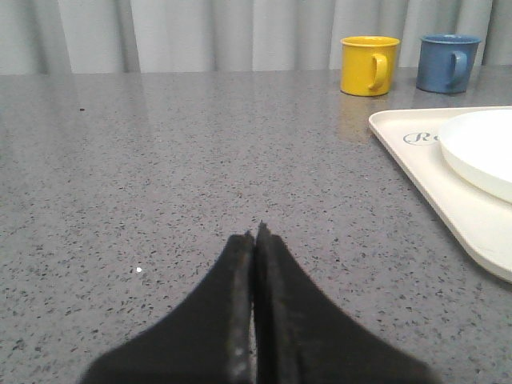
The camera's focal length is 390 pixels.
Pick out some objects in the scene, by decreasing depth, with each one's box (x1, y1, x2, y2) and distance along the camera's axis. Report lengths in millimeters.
1. blue mug: [416, 34, 481, 94]; 524 mm
2. yellow mug: [340, 36, 400, 96]; 517 mm
3. white plate: [438, 110, 512, 202]; 370 mm
4. beige tray: [369, 106, 512, 282]; 259 mm

